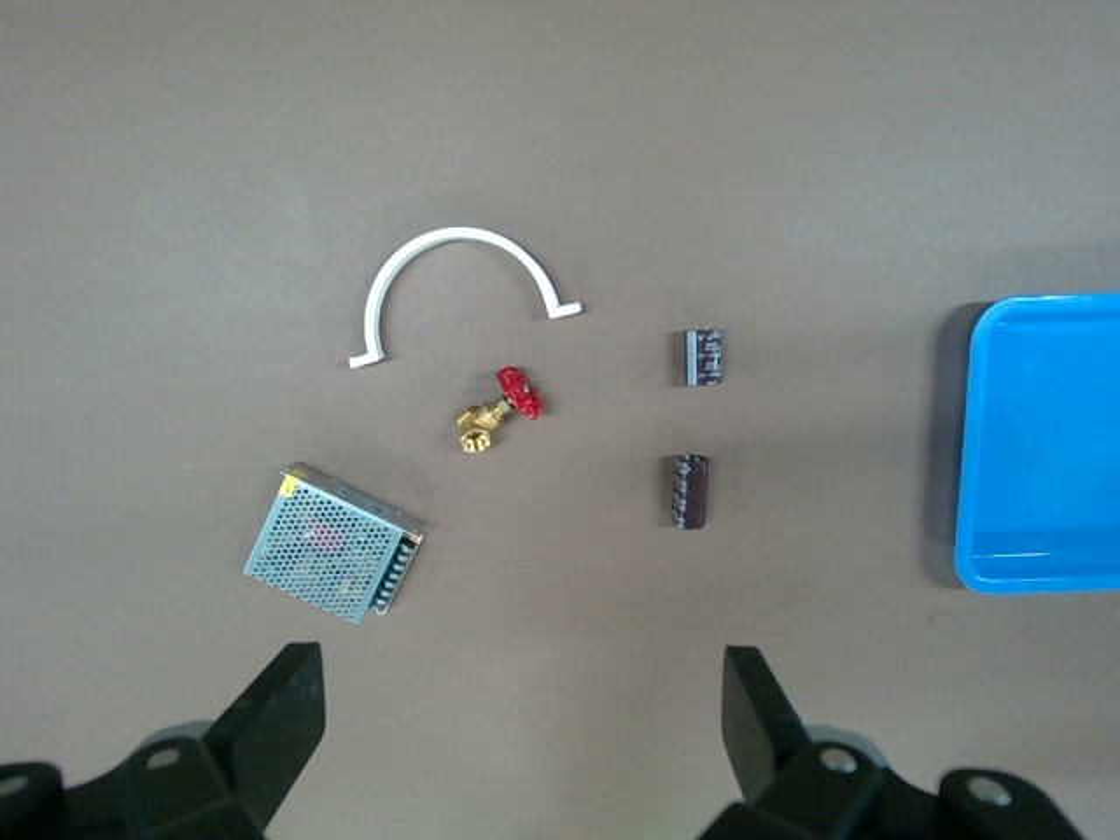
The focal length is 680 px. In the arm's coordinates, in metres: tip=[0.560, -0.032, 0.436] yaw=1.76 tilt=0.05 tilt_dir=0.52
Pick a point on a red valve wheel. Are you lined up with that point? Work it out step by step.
Red valve wheel: at (515, 384)
Going straight down, the gripper lands at: (545, 428)
Offset right in the image ≈ -0.023 m
Offset up in the image ≈ 0.043 m
Image right, in the arm's axes = (cos(yaw), sin(yaw)) = (cos(1.76), sin(1.76)) = (-0.188, 0.982)
Image up, in the arm's axes = (-sin(yaw), cos(yaw)) = (-0.982, -0.188)
Move = offset right × image right + offset up × image up = -0.023 × (-0.188, 0.982) + 0.043 × (-0.982, -0.188) = (-0.038, -0.031) m
Target = tip + move = (0.560, -0.032) + (-0.038, -0.031) = (0.522, -0.063) m
Distance to move = √((-0.038)² + (-0.031)²) = 0.049 m
Lined up (within 0.02 m)? 0.049 ≥ 0.02, so no
